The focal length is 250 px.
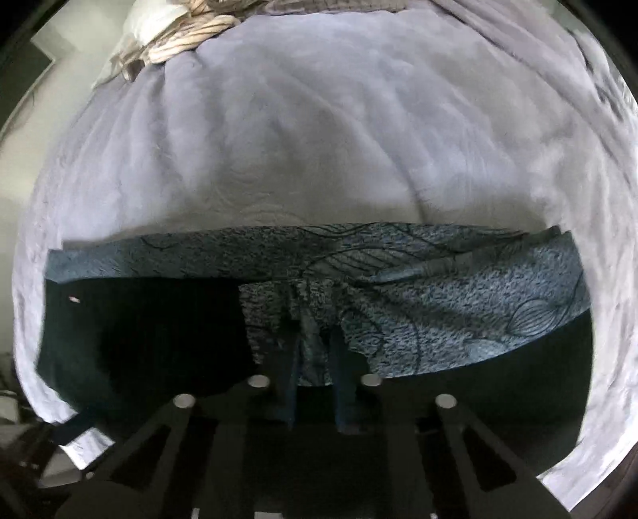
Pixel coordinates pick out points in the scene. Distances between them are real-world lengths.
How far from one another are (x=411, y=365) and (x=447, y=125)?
7.11 inches

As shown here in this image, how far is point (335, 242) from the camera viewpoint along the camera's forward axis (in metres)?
0.130

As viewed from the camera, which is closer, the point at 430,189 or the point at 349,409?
the point at 349,409

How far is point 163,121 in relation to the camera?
20.0cm

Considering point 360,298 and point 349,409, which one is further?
point 360,298

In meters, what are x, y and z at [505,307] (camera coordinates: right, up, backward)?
(0.116, -0.021, -0.112)

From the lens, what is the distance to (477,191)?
0.139 m

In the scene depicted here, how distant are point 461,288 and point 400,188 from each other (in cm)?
7.5

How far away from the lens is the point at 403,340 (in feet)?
0.379

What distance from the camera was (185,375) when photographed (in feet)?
0.430

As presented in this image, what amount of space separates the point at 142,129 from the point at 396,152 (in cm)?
28.8

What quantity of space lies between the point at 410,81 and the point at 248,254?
0.212 metres

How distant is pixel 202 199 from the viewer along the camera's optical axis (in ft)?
0.552

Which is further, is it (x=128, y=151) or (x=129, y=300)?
(x=128, y=151)

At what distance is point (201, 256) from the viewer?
0.142 meters

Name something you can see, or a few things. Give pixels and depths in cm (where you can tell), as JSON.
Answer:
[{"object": "beige knitted blanket", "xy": [187, 31]}, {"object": "patterned waistband fabric", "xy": [307, 311], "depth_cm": 11.9}]

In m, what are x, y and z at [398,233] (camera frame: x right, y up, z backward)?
(0.046, 0.021, -0.126)

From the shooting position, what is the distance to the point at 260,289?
5.26 inches
